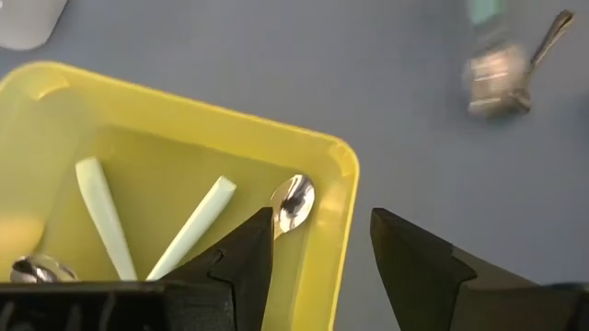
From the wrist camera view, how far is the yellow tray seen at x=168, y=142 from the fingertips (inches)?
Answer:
The gap from the gripper tips to the yellow tray seen at x=168, y=142 is around 6.0 inches.
